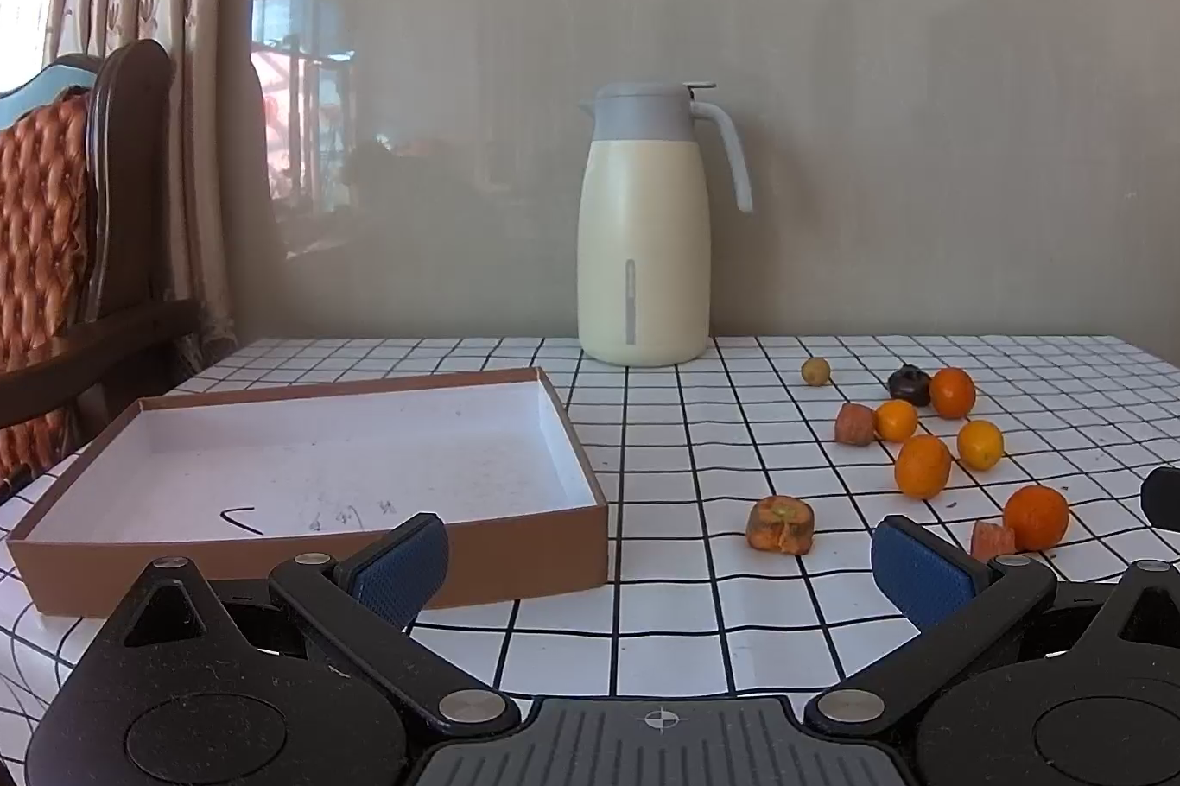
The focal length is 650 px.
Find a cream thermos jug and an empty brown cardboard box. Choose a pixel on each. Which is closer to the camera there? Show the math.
Cream thermos jug: at (643, 225), depth ≈ 59.6 cm
Empty brown cardboard box: at (316, 459), depth ≈ 41.8 cm
Comparison: 41.8 < 59.6
Closer: empty brown cardboard box
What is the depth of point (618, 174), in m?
0.592
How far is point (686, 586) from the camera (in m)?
0.312
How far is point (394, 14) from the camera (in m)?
0.657
